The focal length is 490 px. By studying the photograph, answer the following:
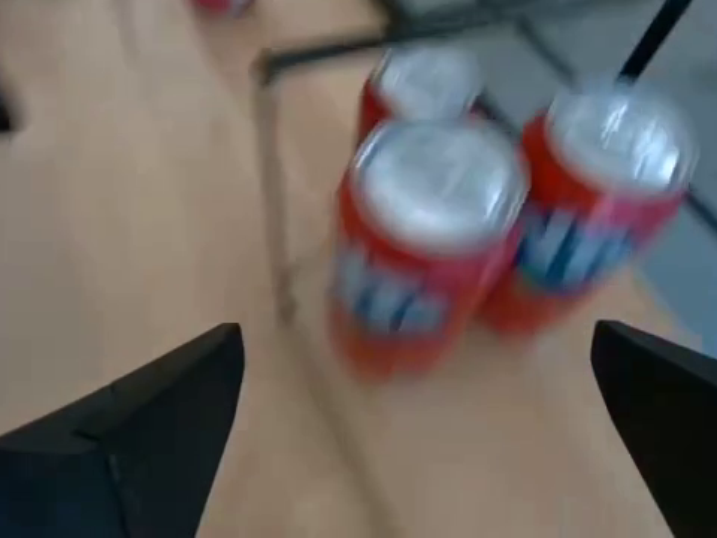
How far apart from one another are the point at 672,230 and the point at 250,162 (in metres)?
1.479

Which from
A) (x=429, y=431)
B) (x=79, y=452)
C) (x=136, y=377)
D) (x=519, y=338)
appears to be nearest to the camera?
(x=79, y=452)

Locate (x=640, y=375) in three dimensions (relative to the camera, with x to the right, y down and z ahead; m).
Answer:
(0.052, 0.020, 0.087)

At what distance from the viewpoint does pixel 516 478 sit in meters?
0.219

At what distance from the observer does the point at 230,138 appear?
14.41 inches

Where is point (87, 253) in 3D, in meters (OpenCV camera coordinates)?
(-0.171, -0.010, 0.305)

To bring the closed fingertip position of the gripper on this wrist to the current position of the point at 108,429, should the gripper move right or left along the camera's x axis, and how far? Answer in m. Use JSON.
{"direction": "left", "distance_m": 0.045}

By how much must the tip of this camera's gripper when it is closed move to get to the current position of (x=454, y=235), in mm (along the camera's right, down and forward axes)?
(16, -28, 32)

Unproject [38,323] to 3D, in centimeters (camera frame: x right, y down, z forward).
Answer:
(-18.5, 3.2, 27.9)

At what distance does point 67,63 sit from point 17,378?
0.264 meters

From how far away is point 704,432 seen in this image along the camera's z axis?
7.3cm

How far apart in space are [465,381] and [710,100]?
2.085 m

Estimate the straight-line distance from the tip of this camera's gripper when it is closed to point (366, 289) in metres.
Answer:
0.061

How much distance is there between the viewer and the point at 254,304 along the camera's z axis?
0.980 feet

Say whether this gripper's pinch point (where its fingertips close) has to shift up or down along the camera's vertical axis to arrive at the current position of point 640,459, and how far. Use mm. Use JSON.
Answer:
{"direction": "down", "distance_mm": 18}

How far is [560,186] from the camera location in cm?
16.7

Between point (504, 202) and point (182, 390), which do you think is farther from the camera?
point (504, 202)

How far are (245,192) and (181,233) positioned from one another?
0.176 ft

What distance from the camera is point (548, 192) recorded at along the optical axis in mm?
170

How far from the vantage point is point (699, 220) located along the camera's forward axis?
1454mm

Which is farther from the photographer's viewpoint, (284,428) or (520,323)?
(284,428)

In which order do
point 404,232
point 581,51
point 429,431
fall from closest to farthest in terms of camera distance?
point 404,232 → point 429,431 → point 581,51

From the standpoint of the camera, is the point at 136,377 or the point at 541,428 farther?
the point at 541,428

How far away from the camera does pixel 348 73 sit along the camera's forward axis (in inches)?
16.45

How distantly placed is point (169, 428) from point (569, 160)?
0.148 metres

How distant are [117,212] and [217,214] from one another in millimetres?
65

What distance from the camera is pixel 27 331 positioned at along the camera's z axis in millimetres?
276
